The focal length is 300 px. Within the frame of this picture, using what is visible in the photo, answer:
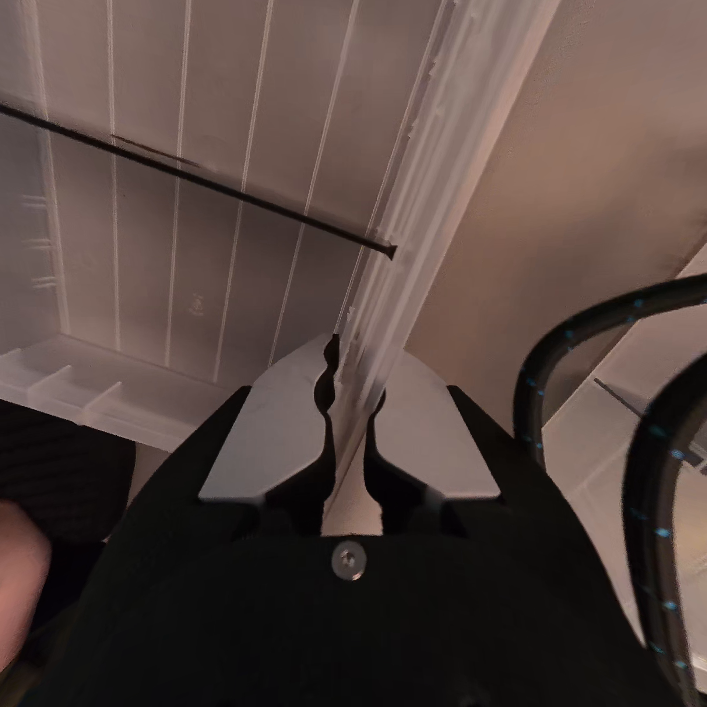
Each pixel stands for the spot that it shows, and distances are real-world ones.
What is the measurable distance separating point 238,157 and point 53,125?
0.10 meters

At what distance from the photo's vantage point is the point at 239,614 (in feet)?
0.14

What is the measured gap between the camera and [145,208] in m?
0.17

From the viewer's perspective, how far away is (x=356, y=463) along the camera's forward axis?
229 millimetres

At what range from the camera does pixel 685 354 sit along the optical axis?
170 millimetres

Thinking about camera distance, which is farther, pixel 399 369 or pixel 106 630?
pixel 399 369

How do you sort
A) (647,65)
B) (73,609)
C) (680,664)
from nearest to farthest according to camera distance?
(680,664), (647,65), (73,609)

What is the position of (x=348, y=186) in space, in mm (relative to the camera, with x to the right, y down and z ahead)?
(-2, -85, 152)

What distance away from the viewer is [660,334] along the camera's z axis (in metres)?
0.17

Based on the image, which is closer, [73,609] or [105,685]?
[105,685]

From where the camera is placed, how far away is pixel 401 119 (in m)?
0.14

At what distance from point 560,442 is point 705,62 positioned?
0.20m

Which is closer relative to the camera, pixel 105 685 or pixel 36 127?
pixel 105 685

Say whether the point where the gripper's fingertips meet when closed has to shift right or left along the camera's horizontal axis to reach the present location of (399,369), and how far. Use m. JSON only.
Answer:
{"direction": "right", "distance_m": 0.017}

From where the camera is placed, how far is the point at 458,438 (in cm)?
7.8

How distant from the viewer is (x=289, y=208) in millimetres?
159

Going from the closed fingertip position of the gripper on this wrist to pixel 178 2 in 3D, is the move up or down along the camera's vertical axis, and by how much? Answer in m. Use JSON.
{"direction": "up", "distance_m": 0.144}

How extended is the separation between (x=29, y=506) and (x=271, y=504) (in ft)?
1.15

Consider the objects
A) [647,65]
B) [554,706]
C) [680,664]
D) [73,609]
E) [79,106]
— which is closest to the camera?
[554,706]

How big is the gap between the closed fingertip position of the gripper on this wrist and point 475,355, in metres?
0.09

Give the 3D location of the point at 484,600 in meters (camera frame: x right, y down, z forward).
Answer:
(0.020, 0.038, 0.045)

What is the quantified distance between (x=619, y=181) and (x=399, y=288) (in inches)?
5.38

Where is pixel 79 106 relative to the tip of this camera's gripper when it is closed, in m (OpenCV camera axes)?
(-0.135, -0.116, 0.002)

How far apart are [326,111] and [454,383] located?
16.4 centimetres

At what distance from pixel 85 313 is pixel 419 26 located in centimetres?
24.3

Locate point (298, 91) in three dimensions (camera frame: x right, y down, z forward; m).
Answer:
(-0.026, -0.121, 0.137)

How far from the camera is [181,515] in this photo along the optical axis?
6.0 cm
